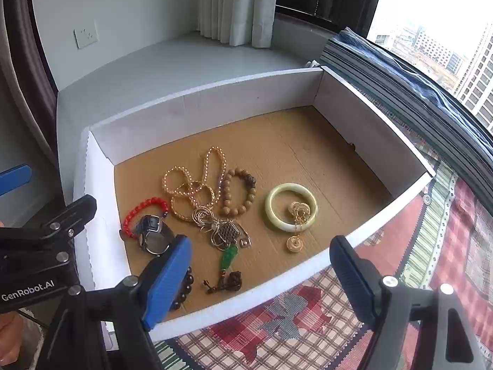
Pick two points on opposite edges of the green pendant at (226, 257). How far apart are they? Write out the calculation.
Actual size ≈ 4.0 cm
Edge pixels: (219, 270), (235, 244)
Size in the image = √((235 − 219)² + (270 − 244)²) = 31 px
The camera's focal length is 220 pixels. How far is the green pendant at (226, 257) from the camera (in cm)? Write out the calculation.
Distance = focal length × actual size ÷ size in the image = 220 × 4.0 ÷ 31 = 28.4 cm
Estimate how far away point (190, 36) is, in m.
0.75
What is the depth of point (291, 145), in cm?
40.2
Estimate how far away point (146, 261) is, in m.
0.26
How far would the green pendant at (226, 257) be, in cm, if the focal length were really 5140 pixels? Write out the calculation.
Distance = focal length × actual size ÷ size in the image = 5140 × 4.0 ÷ 31 = 663.2 cm
